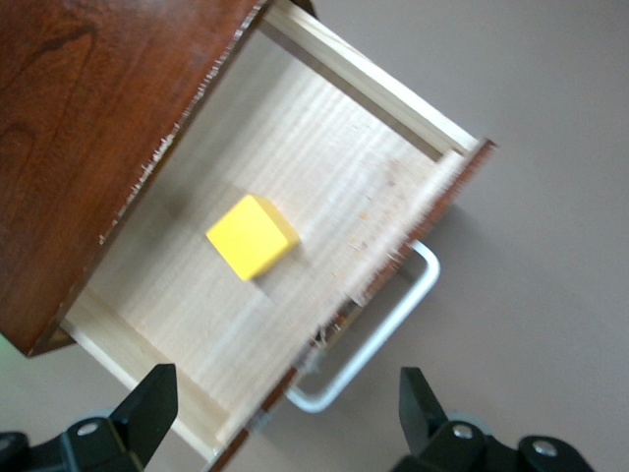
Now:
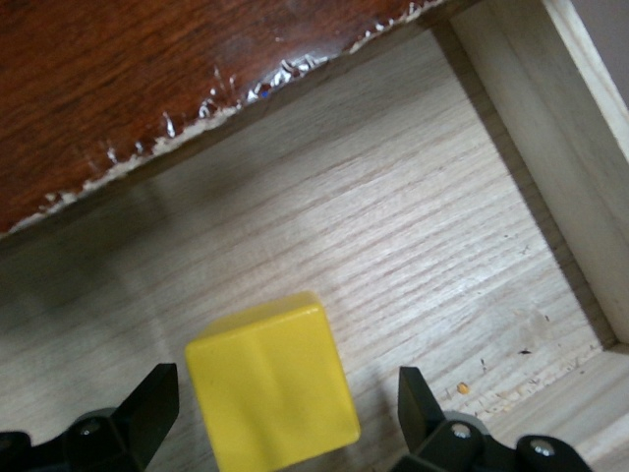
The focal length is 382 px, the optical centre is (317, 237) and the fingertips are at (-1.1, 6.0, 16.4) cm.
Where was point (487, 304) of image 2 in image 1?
[360, 167]
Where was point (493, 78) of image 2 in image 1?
[308, 49]
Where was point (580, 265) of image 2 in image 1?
[403, 124]
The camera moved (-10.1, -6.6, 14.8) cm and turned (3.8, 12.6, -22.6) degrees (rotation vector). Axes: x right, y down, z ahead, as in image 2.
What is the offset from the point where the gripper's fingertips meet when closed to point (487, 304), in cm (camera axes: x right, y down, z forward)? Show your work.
Same point in image 1: (360, 167)
Lens distortion: small
Corrected for the turn = (360, 167) rotated by (-3.8, -12.6, 22.6) degrees = (296, 198)
Parallax in x = 296 − 487 = -191 px
Pixels from centre = 296 − 317 = -21 px
Depth = (focal length × move right − pixels from centre × move ahead) / parallax = (382 × (-10.1) − (-21) × 14.8) / (-191) = (-3858.2 − (-310.8)) / (-191) = -3547.4 / (-191) = 18.6 cm
Right of the camera = (x − centre x) × depth / focal length = (487 − 317) × 18.6 / 382 = 8.3 cm
Down from the camera = (y − centre y) × depth / focal length = (304 − 237) × 18.6 / 382 = 3.3 cm
Offset = (right, down, depth) − fingertips = (8.3, 3.3, 18.6) − (-1.1, 6.0, 16.4) = (9.4, -2.7, 2.2) cm
If I closed now, would that point be between the fingertips? no
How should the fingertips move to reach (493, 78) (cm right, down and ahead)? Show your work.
Same point in image 1: (308, 49)
Lens distortion: small
Corrected for the turn = (308, 49) rotated by (-3.8, -12.6, 22.6) degrees = (294, 72)
Parallax in x = 294 − 493 = -199 px
Pixels from centre = 294 − 317 = -23 px
Depth = (focal length × move right − pixels from centre × move ahead) / parallax = (382 × (-10.1) − (-23) × 14.8) / (-199) = (-3858.2 − (-340.4)) / (-199) = -3517.8 / (-199) = 17.7 cm
Right of the camera ≈ 8.3 cm
Down from the camera ≈ -7.5 cm
Offset = (right, down, depth) − fingertips = (8.3, -7.5, 17.7) − (-1.1, 6.0, 16.4) = (9.4, -13.5, 1.3) cm
If I closed now, would that point be between the fingertips? no
